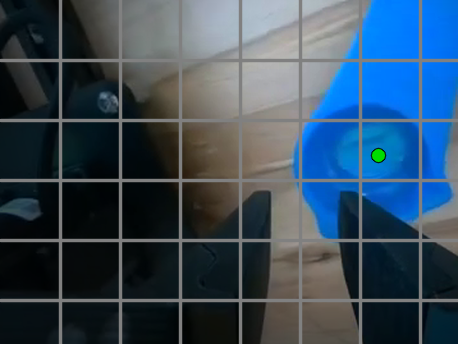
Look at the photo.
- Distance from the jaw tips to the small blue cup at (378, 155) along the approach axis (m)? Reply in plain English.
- Something like 0.047 m.
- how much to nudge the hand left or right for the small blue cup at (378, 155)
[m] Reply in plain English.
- Just about 0.029 m to the right.
